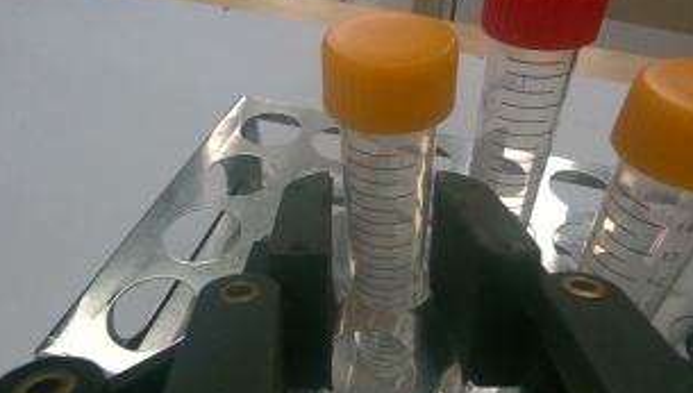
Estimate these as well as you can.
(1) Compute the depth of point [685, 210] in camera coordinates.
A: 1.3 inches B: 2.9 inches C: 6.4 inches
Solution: B
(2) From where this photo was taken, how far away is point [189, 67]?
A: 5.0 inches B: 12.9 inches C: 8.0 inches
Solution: B
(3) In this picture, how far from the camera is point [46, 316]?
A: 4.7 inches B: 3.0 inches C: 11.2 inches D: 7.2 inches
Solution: D
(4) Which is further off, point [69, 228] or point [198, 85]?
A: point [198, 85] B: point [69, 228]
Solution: A
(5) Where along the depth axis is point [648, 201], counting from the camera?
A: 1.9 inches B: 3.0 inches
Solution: B
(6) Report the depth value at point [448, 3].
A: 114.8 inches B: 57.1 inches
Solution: B
